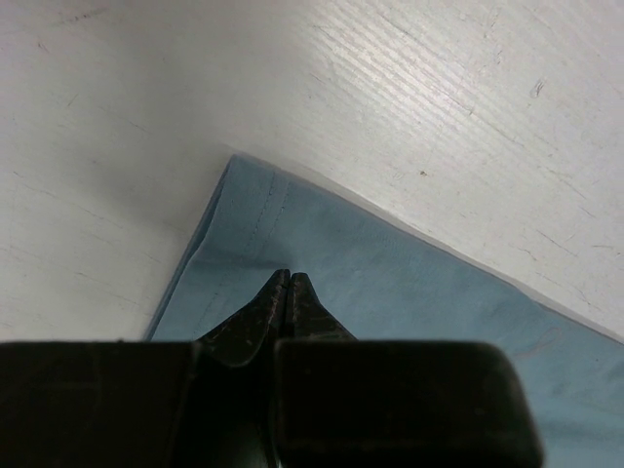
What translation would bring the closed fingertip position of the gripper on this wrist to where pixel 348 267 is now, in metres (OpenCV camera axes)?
(0.025, -0.003, 0.023)

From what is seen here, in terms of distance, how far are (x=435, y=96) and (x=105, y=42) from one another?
0.392 ft

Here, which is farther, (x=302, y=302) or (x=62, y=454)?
(x=302, y=302)

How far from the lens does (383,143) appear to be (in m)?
0.152

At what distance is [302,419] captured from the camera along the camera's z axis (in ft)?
0.100

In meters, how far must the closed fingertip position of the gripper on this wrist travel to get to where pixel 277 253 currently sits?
0.022

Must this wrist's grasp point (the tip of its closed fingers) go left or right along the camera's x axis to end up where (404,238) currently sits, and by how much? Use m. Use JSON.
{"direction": "right", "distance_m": 0.049}

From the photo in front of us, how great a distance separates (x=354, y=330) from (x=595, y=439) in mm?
187

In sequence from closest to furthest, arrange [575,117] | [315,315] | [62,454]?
[62,454] < [315,315] < [575,117]

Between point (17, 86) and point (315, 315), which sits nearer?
point (315, 315)

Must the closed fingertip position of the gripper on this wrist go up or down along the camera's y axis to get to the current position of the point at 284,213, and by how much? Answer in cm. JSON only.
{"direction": "up", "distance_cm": 2.7}

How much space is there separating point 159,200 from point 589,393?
0.841 ft

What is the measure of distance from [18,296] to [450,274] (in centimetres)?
20.1

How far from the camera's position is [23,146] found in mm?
144

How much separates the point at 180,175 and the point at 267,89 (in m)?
0.048

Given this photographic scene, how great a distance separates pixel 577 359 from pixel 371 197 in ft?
0.504

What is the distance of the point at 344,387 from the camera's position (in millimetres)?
32

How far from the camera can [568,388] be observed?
0.710 ft

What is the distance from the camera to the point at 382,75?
140mm

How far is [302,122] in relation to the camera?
14.6 centimetres

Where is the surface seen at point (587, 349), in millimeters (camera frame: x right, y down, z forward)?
(154, 61, 205)

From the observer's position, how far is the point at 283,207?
0.520 feet

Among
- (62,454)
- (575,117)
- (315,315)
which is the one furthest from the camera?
(575,117)

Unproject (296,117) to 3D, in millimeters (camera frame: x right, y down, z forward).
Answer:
(-3, -46, 145)

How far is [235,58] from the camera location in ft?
0.442

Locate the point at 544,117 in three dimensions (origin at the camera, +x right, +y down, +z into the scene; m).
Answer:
(0.095, -0.048, 0.150)
